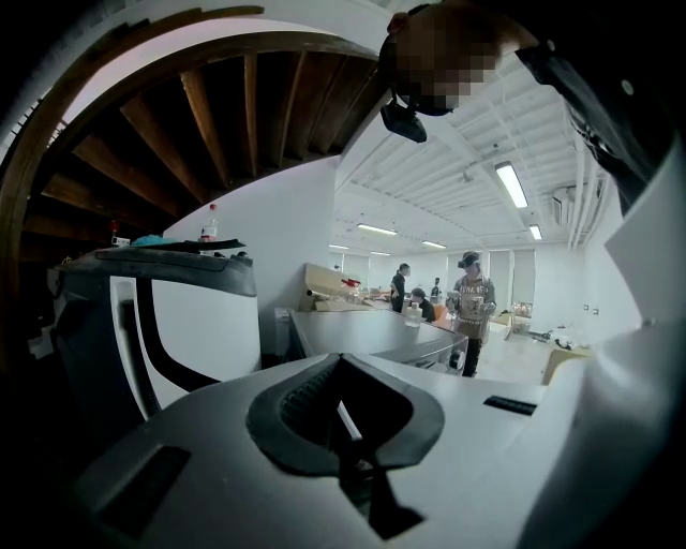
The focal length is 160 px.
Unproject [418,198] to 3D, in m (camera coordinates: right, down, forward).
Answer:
(1.541, -1.457, 2.762)

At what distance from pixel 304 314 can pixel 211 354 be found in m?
0.45

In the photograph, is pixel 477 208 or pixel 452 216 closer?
pixel 477 208

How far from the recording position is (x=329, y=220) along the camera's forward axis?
6.012 ft

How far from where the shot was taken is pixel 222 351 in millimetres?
325

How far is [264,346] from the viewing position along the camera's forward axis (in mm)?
1572

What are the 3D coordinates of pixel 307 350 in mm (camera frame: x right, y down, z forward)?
(-80, 193, 382)

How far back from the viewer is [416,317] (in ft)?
2.09

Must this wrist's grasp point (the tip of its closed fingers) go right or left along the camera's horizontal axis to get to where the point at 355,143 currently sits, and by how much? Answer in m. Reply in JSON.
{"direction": "right", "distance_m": 0.160}

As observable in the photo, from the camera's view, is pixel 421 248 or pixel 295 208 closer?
pixel 295 208

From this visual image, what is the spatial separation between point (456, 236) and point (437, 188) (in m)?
2.69

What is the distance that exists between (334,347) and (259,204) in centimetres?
157.5

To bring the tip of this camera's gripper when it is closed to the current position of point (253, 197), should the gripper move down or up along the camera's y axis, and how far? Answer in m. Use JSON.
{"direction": "up", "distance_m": 0.813}

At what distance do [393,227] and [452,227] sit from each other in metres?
1.61

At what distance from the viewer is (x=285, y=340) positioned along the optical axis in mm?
1240

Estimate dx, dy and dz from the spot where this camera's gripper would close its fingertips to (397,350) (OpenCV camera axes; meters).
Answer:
(0.153, 0.157, 0.297)

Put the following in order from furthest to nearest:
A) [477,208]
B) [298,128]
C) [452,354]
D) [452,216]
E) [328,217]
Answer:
[452,216] → [477,208] → [328,217] → [298,128] → [452,354]

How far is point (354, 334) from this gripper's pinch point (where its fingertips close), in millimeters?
451

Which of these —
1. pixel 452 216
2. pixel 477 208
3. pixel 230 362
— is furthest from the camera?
pixel 452 216

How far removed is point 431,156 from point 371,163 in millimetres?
809

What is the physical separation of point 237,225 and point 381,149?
5.420 ft

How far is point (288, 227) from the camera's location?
161.0 centimetres

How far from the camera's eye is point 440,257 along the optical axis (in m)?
4.76

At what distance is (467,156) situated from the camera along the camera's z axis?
3.979 feet

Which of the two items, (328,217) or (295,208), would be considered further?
(328,217)

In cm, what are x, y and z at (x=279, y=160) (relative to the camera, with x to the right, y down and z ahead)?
(-56.9, -109.3, 130.4)

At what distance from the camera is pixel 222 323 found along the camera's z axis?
0.33m
